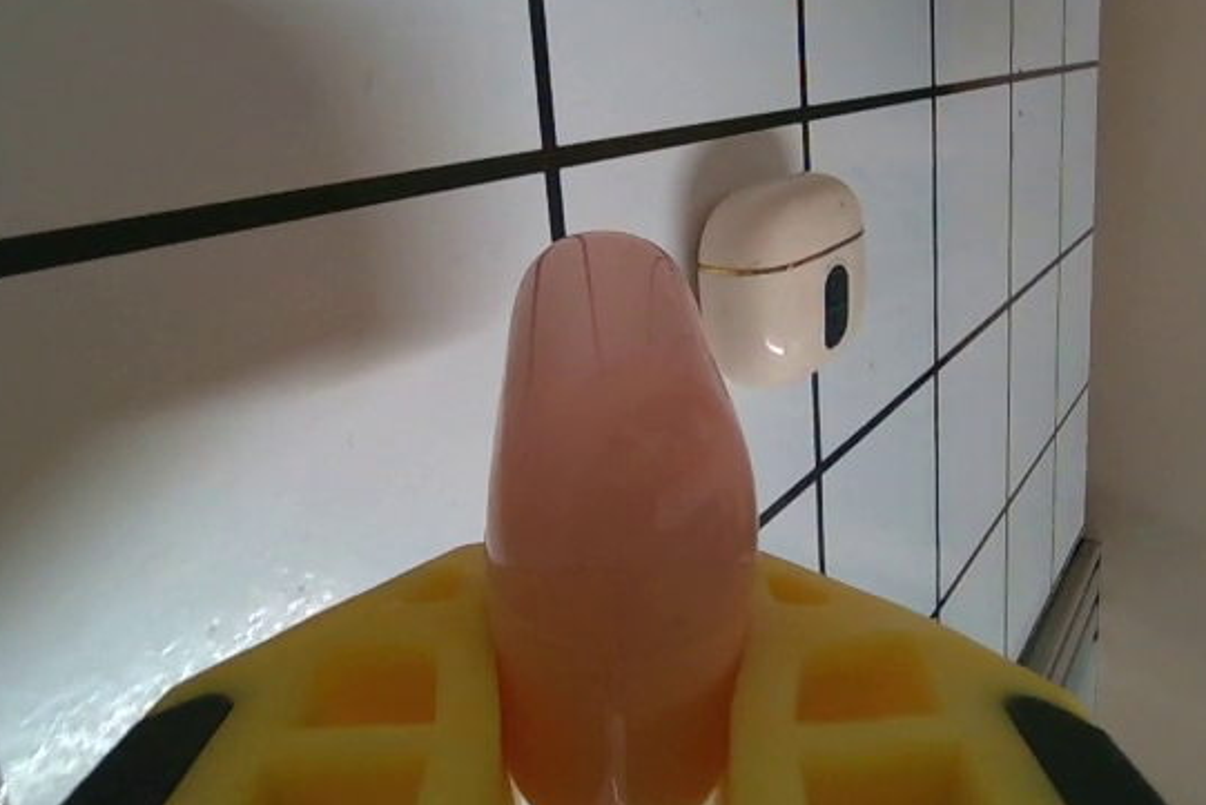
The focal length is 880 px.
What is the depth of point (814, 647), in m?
0.067
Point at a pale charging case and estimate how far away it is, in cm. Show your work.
Position in the image: (781, 241)
Endpoints: (781, 179), (781, 382)
Apparent size = 382 - 179 = 203 px
Real size ≈ 4.4 cm
Depth = focal length × real size / apparent size = 880 × 4.4 / 203 = 19.1 cm
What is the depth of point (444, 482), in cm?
14.1
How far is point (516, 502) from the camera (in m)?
0.064
